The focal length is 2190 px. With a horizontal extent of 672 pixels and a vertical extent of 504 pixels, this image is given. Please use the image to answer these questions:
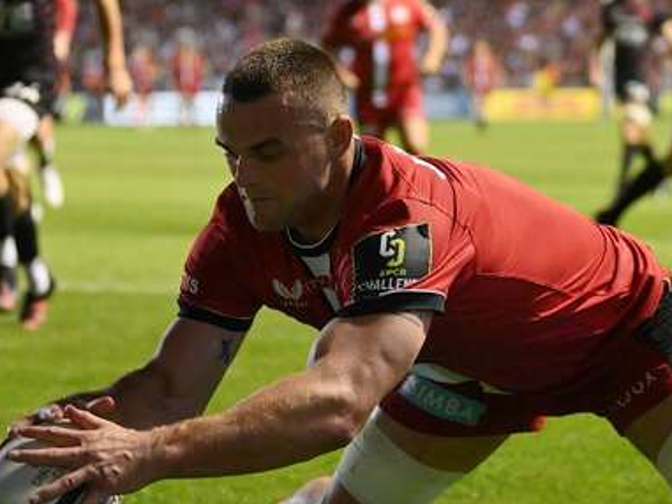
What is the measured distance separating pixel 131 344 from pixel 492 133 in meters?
33.6

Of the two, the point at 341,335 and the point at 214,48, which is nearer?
the point at 341,335

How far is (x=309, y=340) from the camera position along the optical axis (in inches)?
458

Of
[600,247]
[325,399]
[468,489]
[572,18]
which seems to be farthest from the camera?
[572,18]

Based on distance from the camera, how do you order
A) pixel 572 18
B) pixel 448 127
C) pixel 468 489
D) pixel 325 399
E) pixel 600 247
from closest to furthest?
pixel 325 399 → pixel 600 247 → pixel 468 489 → pixel 448 127 → pixel 572 18

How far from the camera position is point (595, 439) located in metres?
8.53

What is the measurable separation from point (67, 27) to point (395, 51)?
19.8ft

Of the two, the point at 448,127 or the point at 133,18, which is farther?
the point at 133,18

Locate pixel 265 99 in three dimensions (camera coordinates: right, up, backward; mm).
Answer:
(-139, 301, -4318)

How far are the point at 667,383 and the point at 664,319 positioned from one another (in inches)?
6.0

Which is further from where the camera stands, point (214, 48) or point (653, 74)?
point (214, 48)

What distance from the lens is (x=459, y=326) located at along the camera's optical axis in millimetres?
4688

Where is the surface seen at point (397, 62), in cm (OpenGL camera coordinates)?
(52, 161, -1854)

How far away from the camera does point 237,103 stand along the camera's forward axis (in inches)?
171

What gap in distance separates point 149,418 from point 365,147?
82cm

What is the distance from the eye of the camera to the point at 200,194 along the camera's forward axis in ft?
80.3

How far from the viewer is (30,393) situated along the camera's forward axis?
375 inches

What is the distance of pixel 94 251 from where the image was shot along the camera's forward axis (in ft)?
56.2

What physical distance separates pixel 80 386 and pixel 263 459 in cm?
579

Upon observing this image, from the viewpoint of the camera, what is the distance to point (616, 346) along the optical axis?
5.06 m

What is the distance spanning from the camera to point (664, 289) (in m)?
5.22

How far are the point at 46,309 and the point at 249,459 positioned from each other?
29.3ft

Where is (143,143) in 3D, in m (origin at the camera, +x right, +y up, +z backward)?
(-3.57, 2.01, -40.63)
